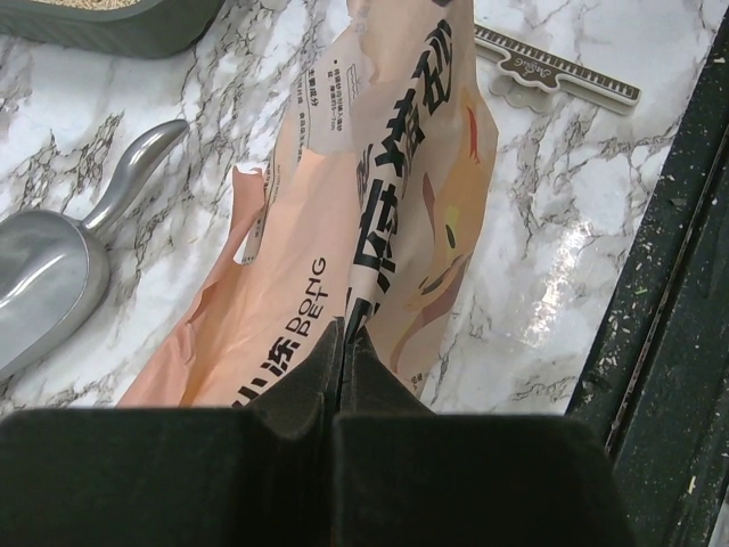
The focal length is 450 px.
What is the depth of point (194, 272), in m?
0.310
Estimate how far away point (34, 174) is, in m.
0.334
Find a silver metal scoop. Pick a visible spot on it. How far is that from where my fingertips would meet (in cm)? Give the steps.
Where the fingertips would meet: at (348, 335), depth ≈ 14.9 cm
Silver metal scoop: at (54, 261), depth ≈ 31.7 cm
Ahead = object depth - fingertip depth = 31.7 - 14.9 = 16.8 cm
Right of the fingertips ≈ -21.9 cm
Down from the fingertips ≈ -3.1 cm
Straight-line distance = √(ahead² + right² + down²) = √(16.8² + (-21.9)² + (-3.1)²) = 27.8 cm
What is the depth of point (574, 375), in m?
0.278
